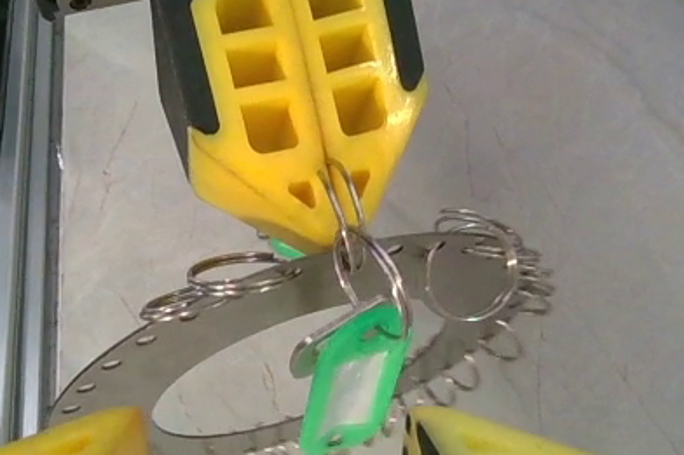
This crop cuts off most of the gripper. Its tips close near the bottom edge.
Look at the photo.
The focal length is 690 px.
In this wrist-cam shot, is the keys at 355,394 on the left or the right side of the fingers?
right
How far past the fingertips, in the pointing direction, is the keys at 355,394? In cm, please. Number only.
4.0
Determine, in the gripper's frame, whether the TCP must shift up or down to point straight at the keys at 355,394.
down
